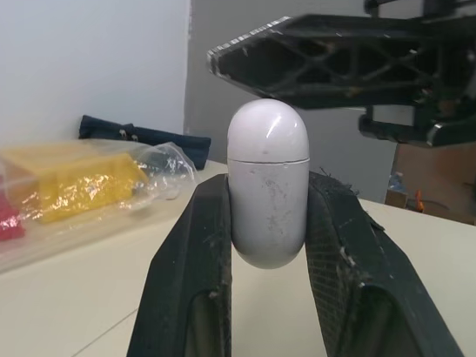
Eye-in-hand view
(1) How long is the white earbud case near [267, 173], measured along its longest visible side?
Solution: 43 mm
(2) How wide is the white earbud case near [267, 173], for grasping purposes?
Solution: 20 mm
